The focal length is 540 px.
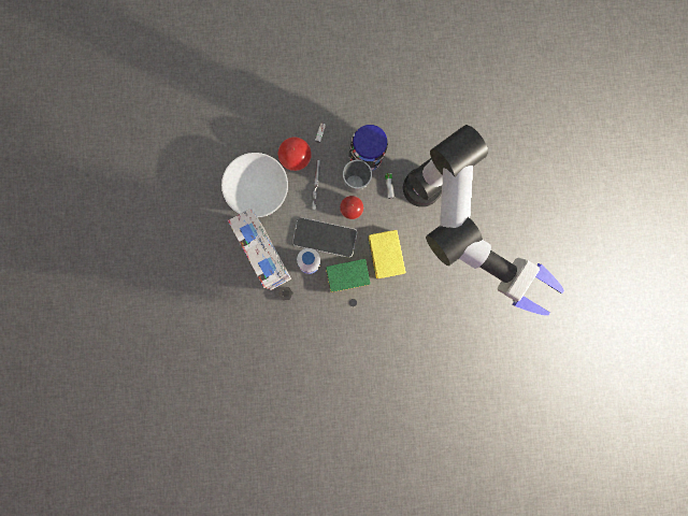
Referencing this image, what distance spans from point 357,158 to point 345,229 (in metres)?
0.19

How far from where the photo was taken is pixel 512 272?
3.549ft

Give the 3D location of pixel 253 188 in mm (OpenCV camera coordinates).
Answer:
(-235, -180, 1387)

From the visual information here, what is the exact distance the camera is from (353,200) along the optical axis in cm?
134.7

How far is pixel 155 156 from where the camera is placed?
1386mm

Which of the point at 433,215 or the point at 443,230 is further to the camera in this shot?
the point at 433,215

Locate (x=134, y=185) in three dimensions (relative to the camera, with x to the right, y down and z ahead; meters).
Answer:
(-0.538, -0.187, 1.377)

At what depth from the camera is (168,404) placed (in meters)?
1.33

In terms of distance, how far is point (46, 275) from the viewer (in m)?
1.35

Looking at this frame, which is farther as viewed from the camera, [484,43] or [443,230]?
[484,43]

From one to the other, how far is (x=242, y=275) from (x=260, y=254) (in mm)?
219

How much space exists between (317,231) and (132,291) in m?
0.49

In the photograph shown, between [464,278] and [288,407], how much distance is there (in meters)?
0.56

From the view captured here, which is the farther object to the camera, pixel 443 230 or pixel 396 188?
pixel 396 188

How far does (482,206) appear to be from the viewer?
1417 mm

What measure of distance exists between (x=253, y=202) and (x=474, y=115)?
0.64 m

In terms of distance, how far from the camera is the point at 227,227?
4.524ft

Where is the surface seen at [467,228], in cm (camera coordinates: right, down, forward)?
(24.1, -5.8, 104.8)

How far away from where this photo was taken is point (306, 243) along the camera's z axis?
1377 mm

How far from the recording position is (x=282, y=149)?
1.33 meters

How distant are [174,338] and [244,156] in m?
0.49
